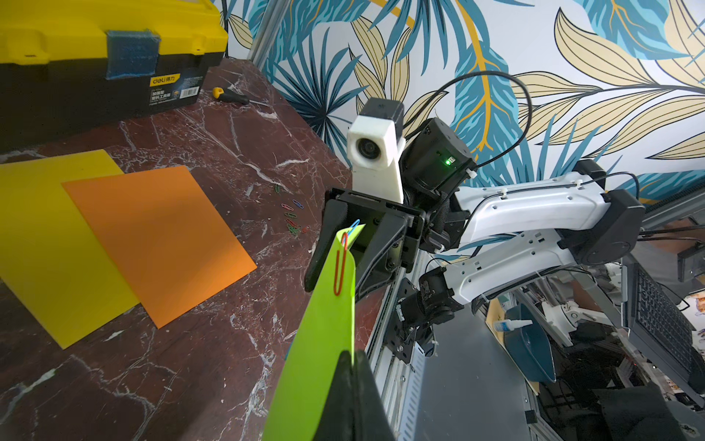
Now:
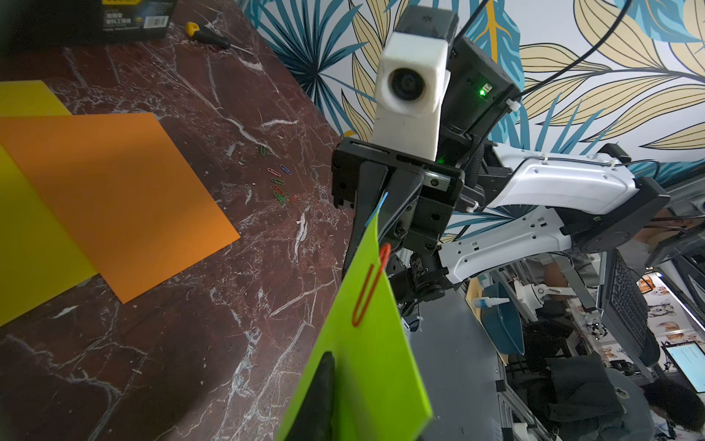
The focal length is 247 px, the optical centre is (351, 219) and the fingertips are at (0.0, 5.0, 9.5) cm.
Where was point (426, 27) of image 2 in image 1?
[380, 111]
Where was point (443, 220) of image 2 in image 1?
[412, 250]
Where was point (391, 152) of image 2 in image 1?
[366, 196]
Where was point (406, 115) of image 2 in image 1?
[371, 169]
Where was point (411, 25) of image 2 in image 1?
[370, 110]
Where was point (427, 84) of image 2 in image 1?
[381, 148]
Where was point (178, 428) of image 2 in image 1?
out of view
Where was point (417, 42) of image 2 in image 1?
[372, 121]
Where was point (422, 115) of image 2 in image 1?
[382, 169]
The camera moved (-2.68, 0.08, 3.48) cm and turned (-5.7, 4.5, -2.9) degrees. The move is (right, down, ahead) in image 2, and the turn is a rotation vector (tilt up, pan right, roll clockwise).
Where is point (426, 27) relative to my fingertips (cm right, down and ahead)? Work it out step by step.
Match in image 1: (380, 111)
Lens distortion: small
With the camera's turn undone = (380, 111) rotated by (5.7, -4.5, 2.9) degrees = (368, 82)
Disparity in x = 368 - 426 = -58 px
Pixels from centre = 368 - 351 = 17 px
Depth = (focal length * move right - pixels from centre * move ahead) / disparity = (247 * (-2.68) - 17 * 3.48) / (-58) = (-661.96 - 59.16) / (-58) = -721.12 / (-58) = 12.4 cm
Right of the camera ~ 3.8 cm
Down from the camera ~ -9.1 cm
Offset = (right, down, depth) - fingertips = (3.8, -9.1, 12.4) - (0.0, 5.0, 9.5) = (3.8, -14.1, 2.9) cm
Between the fingers? no
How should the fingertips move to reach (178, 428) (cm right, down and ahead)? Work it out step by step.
Match in image 1: out of view, so can't triangulate
Estimated depth ~ 24.1 cm
Right of the camera ~ -17.0 cm
Down from the camera ~ 19.2 cm
Offset = (right, down, depth) - fingertips = (-17.0, 19.2, 24.1) - (0.0, 5.0, 9.5) = (-17.0, 14.2, 14.6) cm
Between the fingers? no
